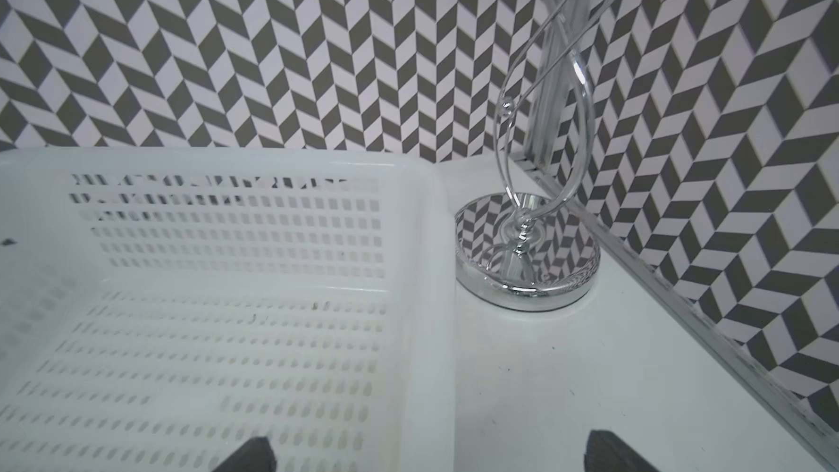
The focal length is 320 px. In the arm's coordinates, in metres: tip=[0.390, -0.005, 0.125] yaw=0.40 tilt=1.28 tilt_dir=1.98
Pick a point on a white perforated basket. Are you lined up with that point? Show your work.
White perforated basket: at (179, 316)
Where the gripper would land if lowered vertically: (415, 462)
Offset right in the image ≈ -0.197 m
Offset up in the image ≈ 0.132 m
Image right, in the arm's axes = (cos(yaw), sin(yaw)) = (cos(0.40), sin(0.40)) = (0.921, 0.389)
Image up, in the arm's axes = (-sin(yaw), cos(yaw)) = (-0.389, 0.921)
Move = offset right × image right + offset up × image up = -0.197 × (0.921, 0.389) + 0.132 × (-0.389, 0.921) = (-0.233, 0.045) m
New position = tip + move = (0.390, -0.005) + (-0.233, 0.045) = (0.157, 0.040) m
Length of the move = √((-0.233)² + 0.045²) = 0.237 m
Lined up (within 0.02 m)? 0.237 ≥ 0.02, so no
